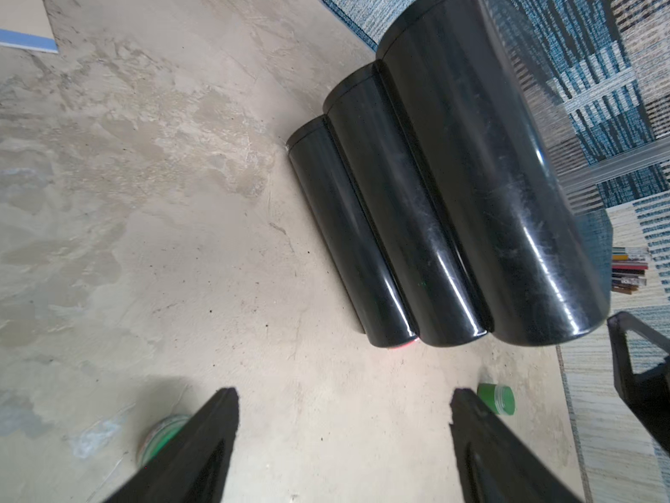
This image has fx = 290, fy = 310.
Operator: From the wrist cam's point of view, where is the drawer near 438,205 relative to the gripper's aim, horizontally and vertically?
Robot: Right: 6 cm, up: 2 cm
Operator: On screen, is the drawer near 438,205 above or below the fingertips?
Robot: Above
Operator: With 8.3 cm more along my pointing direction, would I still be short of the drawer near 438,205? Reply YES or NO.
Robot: YES
